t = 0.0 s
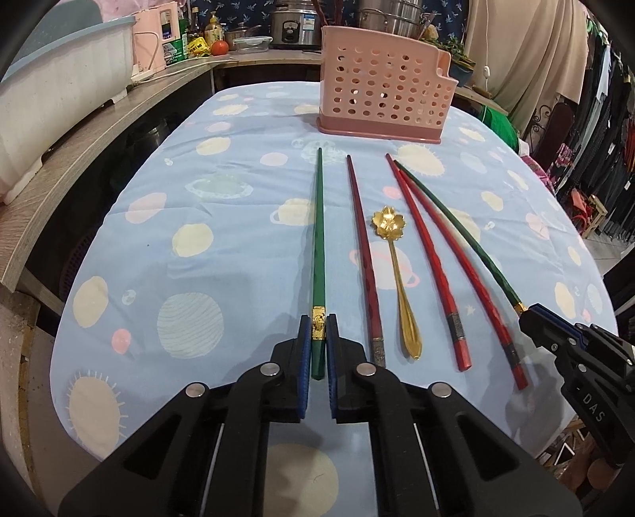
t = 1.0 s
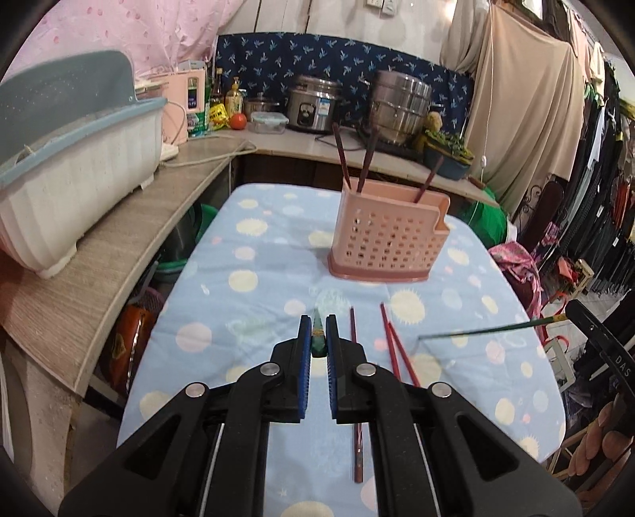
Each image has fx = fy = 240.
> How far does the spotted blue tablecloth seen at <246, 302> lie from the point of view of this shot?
32.6 centimetres.
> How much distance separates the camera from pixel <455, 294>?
39.6 centimetres.
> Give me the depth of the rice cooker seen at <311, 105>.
89.0 centimetres.
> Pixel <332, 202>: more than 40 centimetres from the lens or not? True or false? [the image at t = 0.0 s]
False.
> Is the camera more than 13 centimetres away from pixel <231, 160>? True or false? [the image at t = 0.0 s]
True.
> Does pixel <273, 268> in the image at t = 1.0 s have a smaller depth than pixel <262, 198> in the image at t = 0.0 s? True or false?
False.
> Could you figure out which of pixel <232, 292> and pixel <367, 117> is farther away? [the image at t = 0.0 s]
Pixel <367, 117>.
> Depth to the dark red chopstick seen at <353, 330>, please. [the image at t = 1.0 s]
31.7 centimetres.
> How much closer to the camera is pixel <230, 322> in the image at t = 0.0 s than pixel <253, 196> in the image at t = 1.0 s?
41.7 centimetres.
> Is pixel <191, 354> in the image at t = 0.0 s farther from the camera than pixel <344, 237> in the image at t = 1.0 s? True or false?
False.
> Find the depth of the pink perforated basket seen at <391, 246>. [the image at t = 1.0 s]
35.5 centimetres.
